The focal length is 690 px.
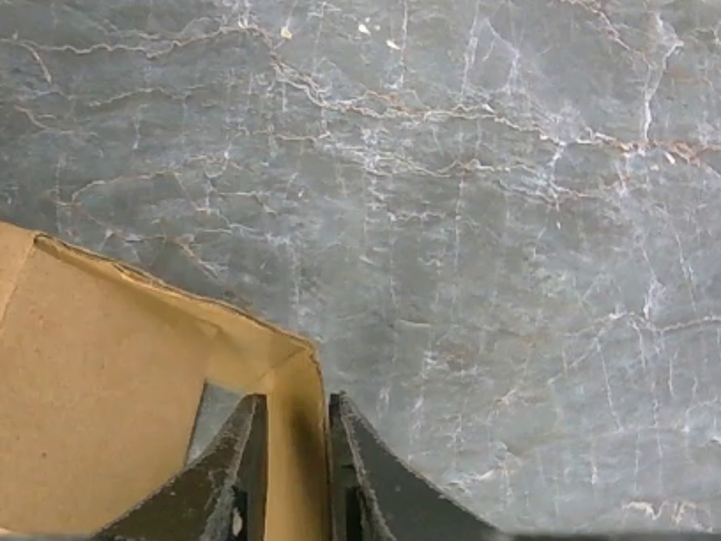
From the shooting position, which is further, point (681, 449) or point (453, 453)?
point (681, 449)

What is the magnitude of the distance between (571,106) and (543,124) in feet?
0.04

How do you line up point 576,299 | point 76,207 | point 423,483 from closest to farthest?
1. point 423,483
2. point 76,207
3. point 576,299

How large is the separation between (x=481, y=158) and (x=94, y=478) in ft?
0.56

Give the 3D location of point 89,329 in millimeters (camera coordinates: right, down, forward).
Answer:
(-47, 10, 117)

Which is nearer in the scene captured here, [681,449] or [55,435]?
[55,435]

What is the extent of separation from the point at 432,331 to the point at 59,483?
0.14 meters

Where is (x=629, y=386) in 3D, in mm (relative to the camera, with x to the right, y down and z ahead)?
(95, 41, 248)

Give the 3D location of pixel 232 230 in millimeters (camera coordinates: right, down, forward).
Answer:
(-40, -12, 215)

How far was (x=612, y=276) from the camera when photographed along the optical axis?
0.25m

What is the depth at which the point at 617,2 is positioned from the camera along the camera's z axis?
0.26 m

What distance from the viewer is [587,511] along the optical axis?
24.0 centimetres

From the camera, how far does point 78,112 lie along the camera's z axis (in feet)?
0.67

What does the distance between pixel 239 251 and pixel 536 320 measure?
10.3 centimetres

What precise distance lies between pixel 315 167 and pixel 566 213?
0.292 feet

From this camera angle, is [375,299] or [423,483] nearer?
[423,483]

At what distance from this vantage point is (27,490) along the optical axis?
10.4 cm

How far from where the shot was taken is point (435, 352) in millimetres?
229

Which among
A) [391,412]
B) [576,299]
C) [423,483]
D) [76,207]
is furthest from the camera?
[576,299]

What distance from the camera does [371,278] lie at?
0.740 ft

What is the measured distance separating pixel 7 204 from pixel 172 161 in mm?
50

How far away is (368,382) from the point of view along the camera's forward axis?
0.730 ft

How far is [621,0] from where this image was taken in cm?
25.9
